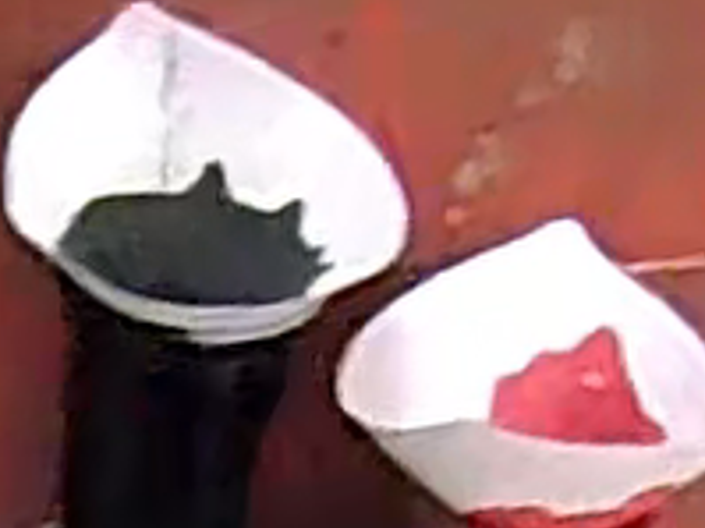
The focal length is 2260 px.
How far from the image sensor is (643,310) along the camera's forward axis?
723mm

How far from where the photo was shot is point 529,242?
2.431 feet

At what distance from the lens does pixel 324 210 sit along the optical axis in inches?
27.75

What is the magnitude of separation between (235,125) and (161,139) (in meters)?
0.024

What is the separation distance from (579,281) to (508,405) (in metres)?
0.045

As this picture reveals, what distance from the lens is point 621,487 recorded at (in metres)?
0.683

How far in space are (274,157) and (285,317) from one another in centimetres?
5.6

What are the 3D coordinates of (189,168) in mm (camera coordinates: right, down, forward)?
(-51, -30, 711)

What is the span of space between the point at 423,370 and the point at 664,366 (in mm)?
76

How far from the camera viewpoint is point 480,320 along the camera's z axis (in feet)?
2.427

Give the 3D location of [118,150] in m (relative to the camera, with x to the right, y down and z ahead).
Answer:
(-0.072, -0.035, 0.699)

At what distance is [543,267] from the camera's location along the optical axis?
2.418 ft

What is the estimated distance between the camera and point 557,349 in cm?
73.6

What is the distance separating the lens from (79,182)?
684 mm

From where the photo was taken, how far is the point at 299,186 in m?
0.708

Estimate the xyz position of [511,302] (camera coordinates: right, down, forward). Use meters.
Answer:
(0.051, 0.013, 0.740)
